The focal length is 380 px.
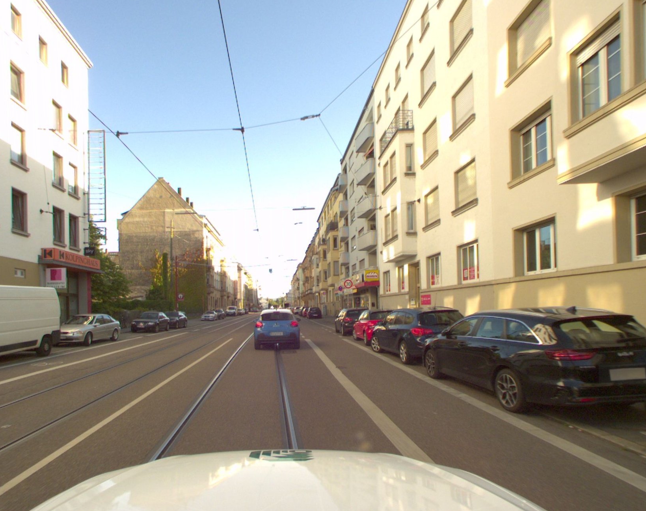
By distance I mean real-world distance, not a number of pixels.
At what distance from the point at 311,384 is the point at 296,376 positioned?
973mm

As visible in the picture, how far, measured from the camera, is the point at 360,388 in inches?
276

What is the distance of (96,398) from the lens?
19.6ft

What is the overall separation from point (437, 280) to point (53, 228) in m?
20.7

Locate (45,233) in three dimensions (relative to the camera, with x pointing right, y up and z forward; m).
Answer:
(-14.90, 1.21, 19.13)

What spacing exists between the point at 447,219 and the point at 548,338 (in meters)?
13.4

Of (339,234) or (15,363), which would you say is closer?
(15,363)

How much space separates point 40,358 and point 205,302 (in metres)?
51.7

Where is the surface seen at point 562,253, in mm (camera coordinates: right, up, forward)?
(6265, -40, 11159)

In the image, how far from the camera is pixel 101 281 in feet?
91.9

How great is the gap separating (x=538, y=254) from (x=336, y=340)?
27.1 ft

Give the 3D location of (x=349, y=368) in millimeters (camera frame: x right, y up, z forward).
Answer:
(632, -2775, 9373)

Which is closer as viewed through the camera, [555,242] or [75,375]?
[75,375]

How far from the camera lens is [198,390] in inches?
263

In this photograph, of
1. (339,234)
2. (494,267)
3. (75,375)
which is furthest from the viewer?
(339,234)

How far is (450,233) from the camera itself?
58.5 ft

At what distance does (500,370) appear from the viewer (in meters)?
6.02

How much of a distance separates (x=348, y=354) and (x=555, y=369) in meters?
7.44

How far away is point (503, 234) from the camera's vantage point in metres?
13.8

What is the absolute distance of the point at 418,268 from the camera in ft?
74.8

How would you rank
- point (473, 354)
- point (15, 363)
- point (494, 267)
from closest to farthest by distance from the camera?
1. point (473, 354)
2. point (15, 363)
3. point (494, 267)

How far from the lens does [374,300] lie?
32175 millimetres

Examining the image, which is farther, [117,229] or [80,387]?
[117,229]
